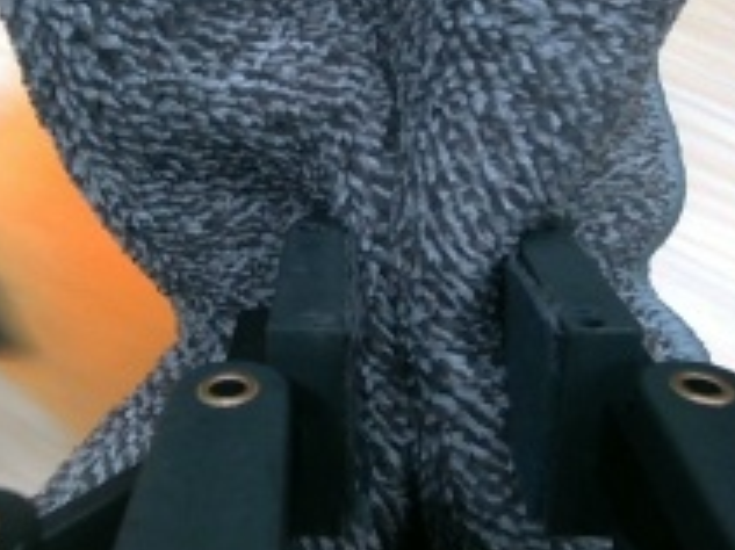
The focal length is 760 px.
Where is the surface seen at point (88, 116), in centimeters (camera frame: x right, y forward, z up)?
(-3.2, 8.6, 1.9)

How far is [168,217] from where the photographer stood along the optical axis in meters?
0.092

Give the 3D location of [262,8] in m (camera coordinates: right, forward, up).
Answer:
(-0.012, 0.085, 0.031)

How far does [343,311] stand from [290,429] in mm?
13

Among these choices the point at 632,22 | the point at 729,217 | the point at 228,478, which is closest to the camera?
the point at 228,478

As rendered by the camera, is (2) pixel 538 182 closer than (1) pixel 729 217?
Yes

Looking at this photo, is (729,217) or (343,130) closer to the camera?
(343,130)

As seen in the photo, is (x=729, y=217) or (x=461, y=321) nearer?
(x=461, y=321)

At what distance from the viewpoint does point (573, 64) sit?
81 millimetres

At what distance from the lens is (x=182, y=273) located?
0.309ft

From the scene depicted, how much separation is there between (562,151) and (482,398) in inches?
1.16

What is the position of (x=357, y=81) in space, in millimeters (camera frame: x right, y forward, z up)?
(-1, 87, 23)

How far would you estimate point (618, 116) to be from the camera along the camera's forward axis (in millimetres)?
86

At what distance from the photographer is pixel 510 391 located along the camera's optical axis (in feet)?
0.286

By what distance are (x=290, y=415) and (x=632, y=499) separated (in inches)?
1.31

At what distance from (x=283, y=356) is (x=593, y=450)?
3.2 cm

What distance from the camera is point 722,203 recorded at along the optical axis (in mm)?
290

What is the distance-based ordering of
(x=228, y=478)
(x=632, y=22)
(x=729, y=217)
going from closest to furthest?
1. (x=228, y=478)
2. (x=632, y=22)
3. (x=729, y=217)

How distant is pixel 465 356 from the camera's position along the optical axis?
88 millimetres

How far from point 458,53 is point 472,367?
0.116 ft

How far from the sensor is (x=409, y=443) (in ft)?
0.301

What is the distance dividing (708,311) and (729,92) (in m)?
0.106

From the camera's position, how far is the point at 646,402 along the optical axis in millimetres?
69
